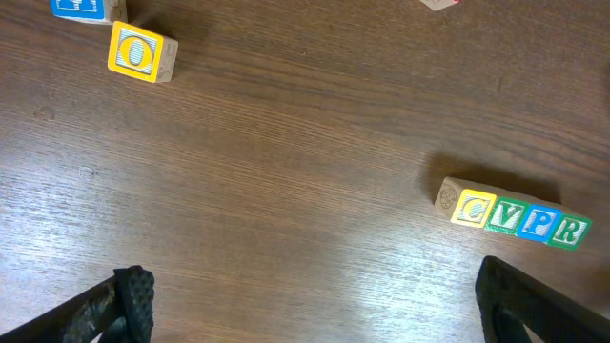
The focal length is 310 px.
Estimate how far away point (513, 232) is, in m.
0.256
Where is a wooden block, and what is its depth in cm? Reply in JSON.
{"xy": [143, 50], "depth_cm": 19.4}
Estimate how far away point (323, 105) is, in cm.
24.2
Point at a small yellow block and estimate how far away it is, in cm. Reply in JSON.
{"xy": [475, 203], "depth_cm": 24.5}
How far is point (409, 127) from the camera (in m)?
0.252
